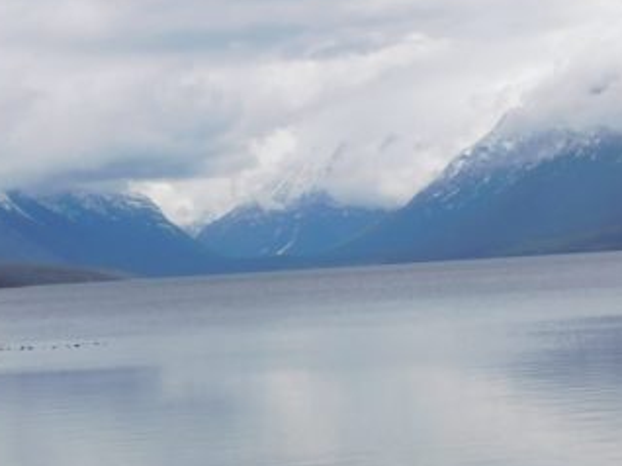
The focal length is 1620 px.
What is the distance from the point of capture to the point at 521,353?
180ft

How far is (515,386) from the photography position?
139ft

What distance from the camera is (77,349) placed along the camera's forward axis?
7720cm

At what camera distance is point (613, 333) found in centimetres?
6122

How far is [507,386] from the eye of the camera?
42.5 meters

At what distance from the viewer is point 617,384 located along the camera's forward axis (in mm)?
40928

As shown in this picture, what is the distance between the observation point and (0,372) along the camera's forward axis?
202 feet
